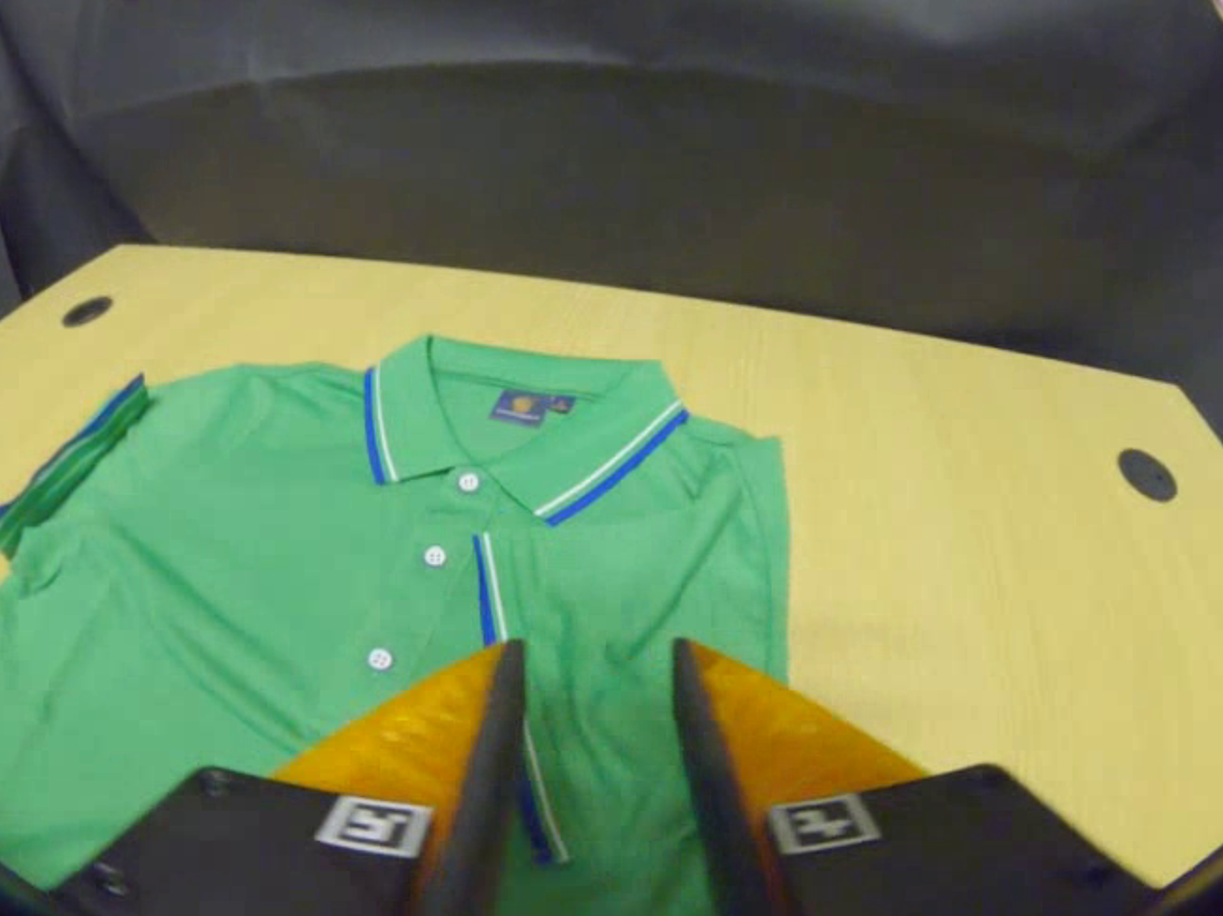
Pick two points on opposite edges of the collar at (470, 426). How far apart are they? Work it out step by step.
True span ≈ 15.3 cm
Edge pixels: (365, 414), (654, 449)
Span in the image = sqrt((654 - 365)^2 + (449 - 414)^2) = 291 px
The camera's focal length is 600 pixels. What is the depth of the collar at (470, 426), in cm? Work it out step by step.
Distance = focal length * true span / span in the image = 600 * 15.3 / 291 = 31.5 cm
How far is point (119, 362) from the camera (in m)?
0.34
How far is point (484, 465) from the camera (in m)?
0.28
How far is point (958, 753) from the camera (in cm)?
15.3
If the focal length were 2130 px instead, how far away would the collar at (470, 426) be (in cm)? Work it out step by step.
Distance = focal length * true span / span in the image = 2130 * 15.3 / 291 = 112.0 cm
